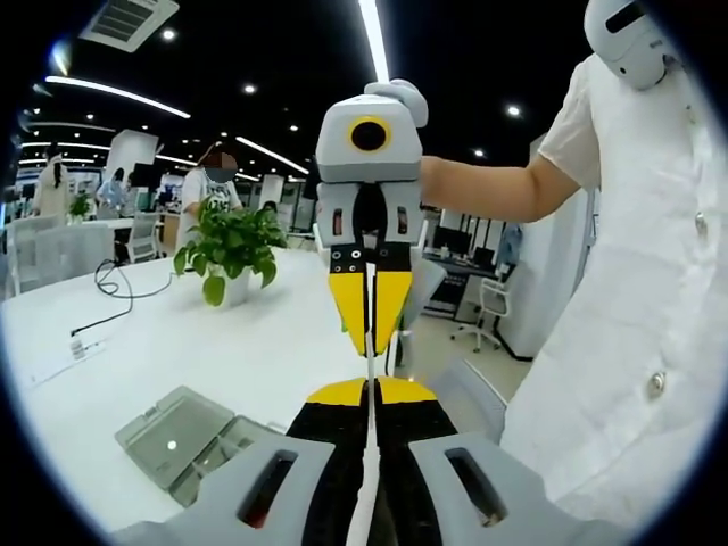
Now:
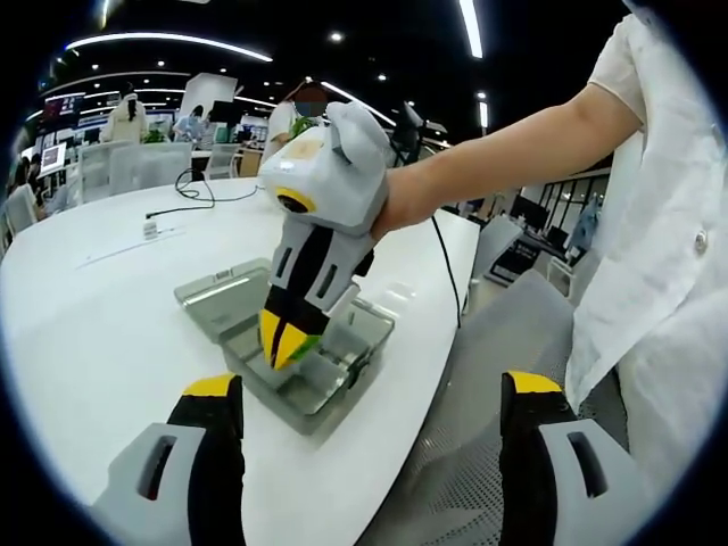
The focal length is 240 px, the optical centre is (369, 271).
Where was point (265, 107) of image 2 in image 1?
[185, 165]
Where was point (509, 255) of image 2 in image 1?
[438, 291]
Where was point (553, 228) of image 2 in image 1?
[478, 248]
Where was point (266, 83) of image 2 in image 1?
[185, 141]
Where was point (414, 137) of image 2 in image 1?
hidden
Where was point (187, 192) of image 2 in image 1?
[106, 286]
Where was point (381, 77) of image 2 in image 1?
[293, 128]
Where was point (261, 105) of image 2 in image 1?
[180, 163]
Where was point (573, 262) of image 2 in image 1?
[504, 278]
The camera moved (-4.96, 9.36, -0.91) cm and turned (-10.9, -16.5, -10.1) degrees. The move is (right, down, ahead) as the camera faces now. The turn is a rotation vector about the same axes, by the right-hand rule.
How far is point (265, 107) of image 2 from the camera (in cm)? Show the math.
Match in image 1: (185, 165)
Lens distortion: too large to triangulate
Estimated depth ≈ 421.6 cm
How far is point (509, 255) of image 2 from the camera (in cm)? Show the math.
Match in image 1: (438, 291)
Lens distortion: too large to triangulate
Estimated depth ≈ 259.4 cm
